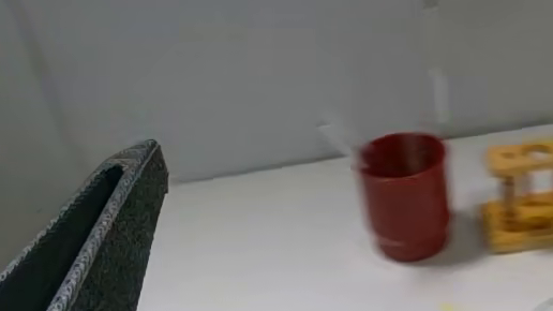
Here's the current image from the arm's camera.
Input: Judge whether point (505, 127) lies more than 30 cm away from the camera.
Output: Yes.
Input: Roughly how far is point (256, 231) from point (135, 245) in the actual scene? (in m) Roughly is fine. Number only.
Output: 0.56
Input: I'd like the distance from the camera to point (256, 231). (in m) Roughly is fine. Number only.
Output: 0.67
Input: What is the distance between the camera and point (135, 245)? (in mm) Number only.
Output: 112
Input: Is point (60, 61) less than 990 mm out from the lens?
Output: Yes.
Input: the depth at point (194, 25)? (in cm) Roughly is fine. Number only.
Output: 72
